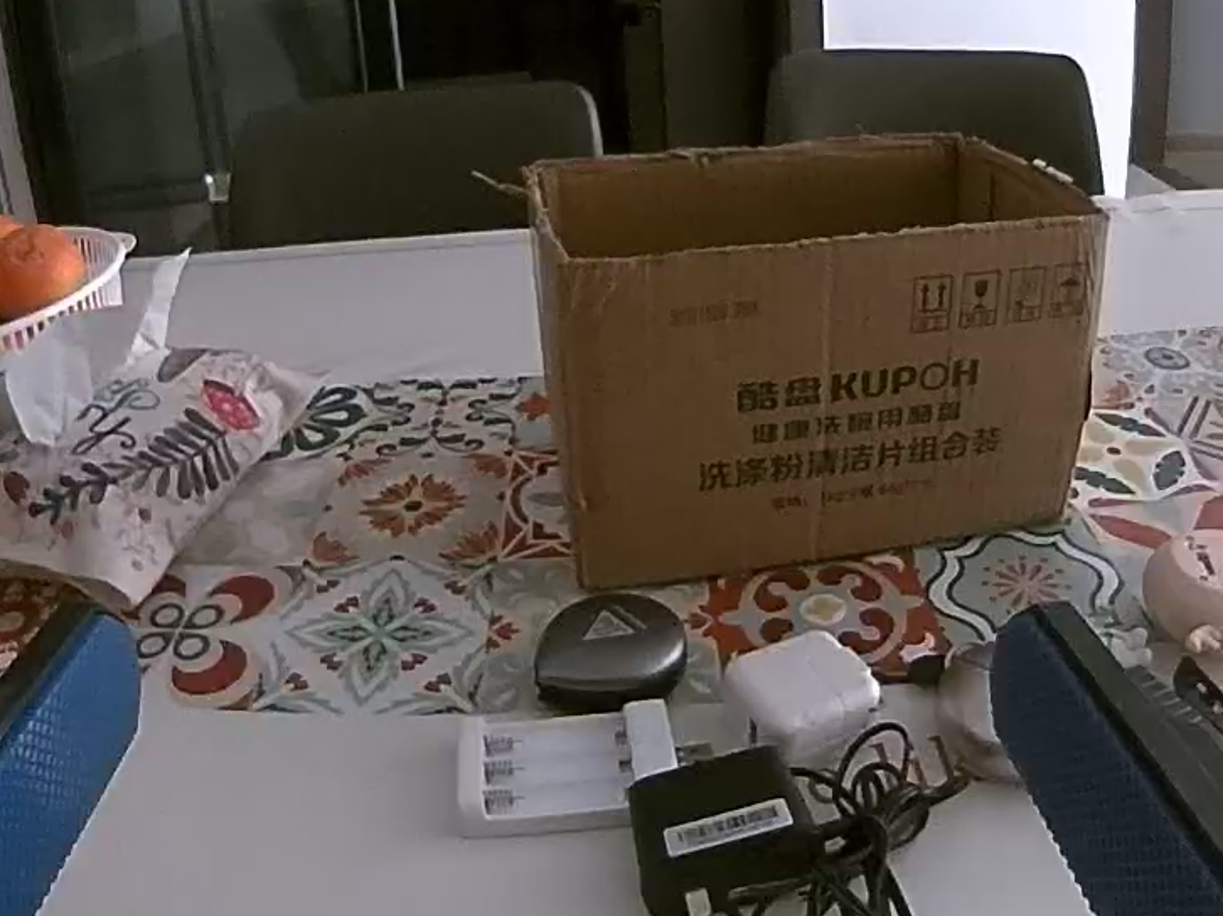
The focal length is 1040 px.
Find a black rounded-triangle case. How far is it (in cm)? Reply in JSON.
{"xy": [612, 650], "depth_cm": 36.3}
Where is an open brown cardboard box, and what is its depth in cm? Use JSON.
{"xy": [821, 386], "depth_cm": 39.6}
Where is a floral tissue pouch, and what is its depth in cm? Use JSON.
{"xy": [138, 467], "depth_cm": 45.4}
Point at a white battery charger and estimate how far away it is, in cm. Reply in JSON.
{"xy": [561, 770], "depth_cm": 33.4}
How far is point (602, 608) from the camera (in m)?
0.383
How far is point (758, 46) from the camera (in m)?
1.858
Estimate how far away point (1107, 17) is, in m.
1.625
